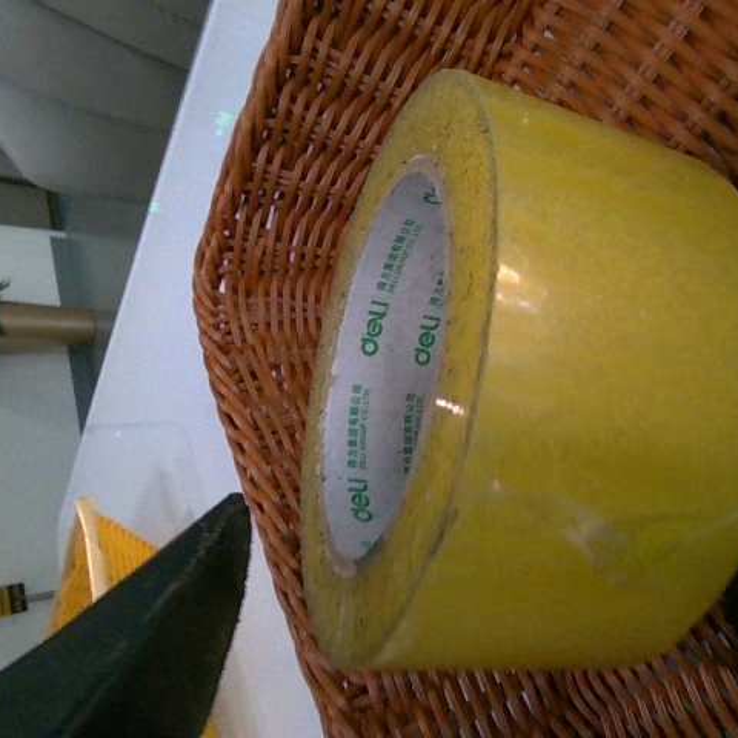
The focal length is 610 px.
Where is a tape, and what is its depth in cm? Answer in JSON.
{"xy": [585, 385], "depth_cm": 7.0}
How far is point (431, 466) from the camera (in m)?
0.075
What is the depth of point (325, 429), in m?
0.137
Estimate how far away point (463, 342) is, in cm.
7.2
